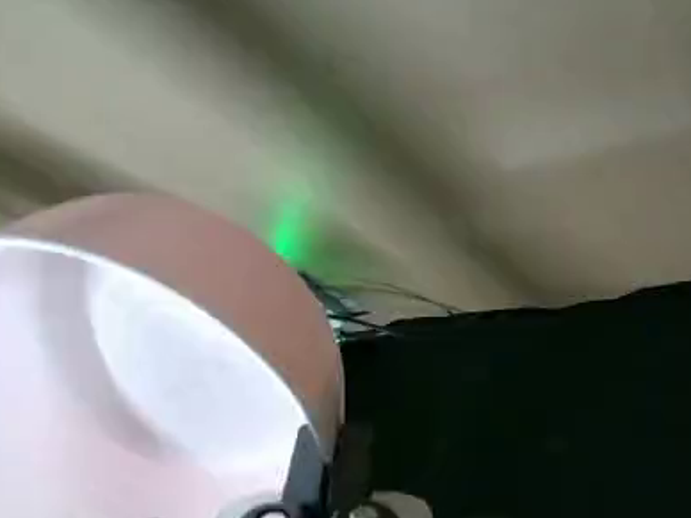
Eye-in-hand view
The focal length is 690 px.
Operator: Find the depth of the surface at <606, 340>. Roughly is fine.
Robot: Somewhere near 82 centimeters.
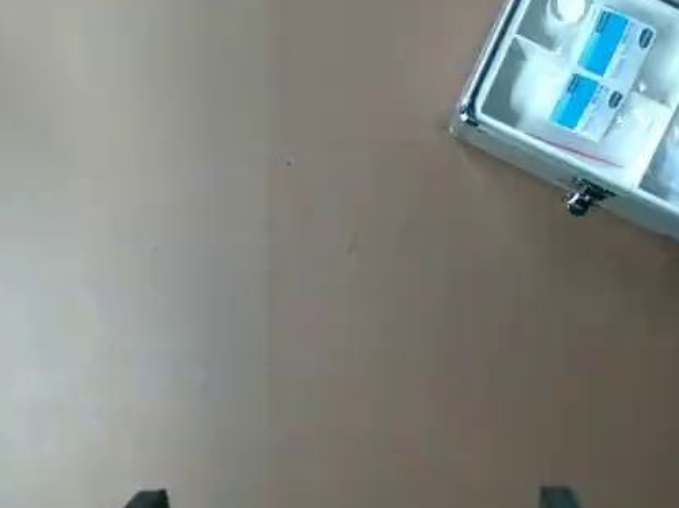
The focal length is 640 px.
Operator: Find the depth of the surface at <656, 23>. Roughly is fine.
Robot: Somewhere near 49 centimeters.
